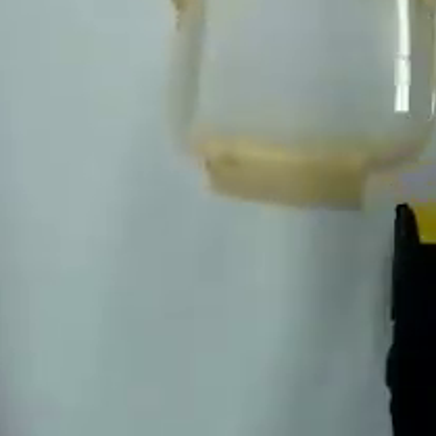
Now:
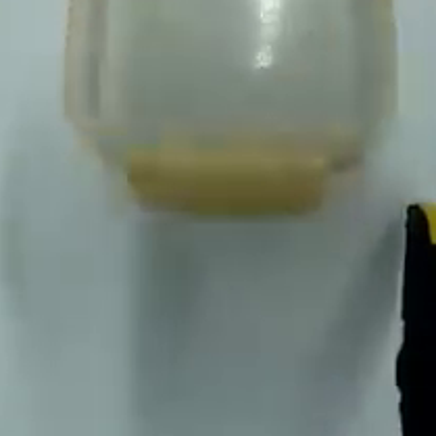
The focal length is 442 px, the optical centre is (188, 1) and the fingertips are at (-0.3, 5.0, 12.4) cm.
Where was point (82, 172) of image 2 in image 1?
[177, 175]
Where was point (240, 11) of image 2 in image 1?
[304, 35]
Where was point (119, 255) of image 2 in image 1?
[201, 247]
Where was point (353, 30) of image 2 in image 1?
[397, 48]
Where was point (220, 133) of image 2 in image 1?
[283, 138]
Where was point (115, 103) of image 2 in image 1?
[204, 116]
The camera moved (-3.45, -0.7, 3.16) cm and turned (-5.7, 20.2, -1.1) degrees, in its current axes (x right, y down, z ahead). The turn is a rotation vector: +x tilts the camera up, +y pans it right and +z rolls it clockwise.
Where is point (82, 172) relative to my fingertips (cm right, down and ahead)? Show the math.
Match in image 1: (177, 175)
Lens distortion: too large to triangulate
Estimated depth ~ 14.6 cm
Right of the camera ~ -3.8 cm
Down from the camera ~ 6.1 cm
Offset = (right, down, depth) - fingertips = (-3.8, 6.1, 14.6) - (-0.3, 5.0, 12.4) = (-3.5, 1.1, 2.2) cm
Would the fingertips close on that exact spot? no
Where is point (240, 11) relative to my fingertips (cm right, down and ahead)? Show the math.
Match in image 1: (304, 35)
Lens distortion: small
Corrected for the turn = (304, 35) rotated by (5.7, -20.2, 1.1) degrees = (145, -9)
Shift in x = 145 - 240 = -95 px
Pixels from centre = 145 - 188 = -43 px
Depth = (focal length * move right - pixels from centre * move ahead) / shift = (442 * (-3.45) - (-43) * 3.16) / (-95) = (-1524.9 - (-135.88)) / (-95) = -1389.02 / (-95) = 14.6 cm
Right of the camera = (x - centre x) * depth / focal length = (240 - 188) * 14.6 / 442 = 1.7 cm
Down from the camera = (y - centre y) * depth / focal length = (11 - 1) * 14.6 / 442 = 0.3 cm
Offset = (right, down, depth) - fingertips = (1.7, 0.3, 14.6) - (-0.3, 5.0, 12.4) = (2.0, -4.7, 2.2) cm
Would the fingertips close on that exact spot? no
